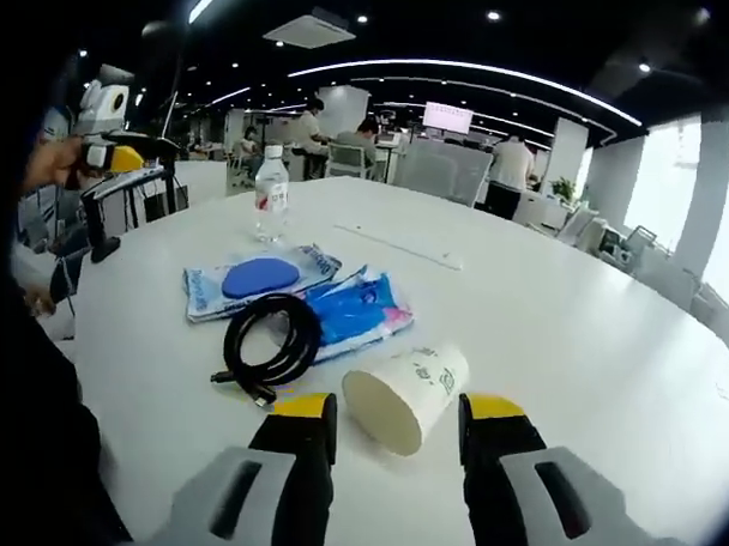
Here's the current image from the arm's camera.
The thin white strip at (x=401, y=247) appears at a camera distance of 51 cm.
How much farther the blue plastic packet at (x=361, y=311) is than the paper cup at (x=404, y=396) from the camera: 15 cm.
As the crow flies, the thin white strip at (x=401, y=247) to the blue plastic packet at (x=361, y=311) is 25 cm.
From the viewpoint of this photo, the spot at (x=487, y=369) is 25 cm away.
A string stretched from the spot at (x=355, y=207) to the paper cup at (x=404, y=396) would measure 65 cm.
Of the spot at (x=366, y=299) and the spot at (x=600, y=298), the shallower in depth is the spot at (x=366, y=299).
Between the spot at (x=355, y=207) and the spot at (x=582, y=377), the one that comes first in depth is the spot at (x=582, y=377).
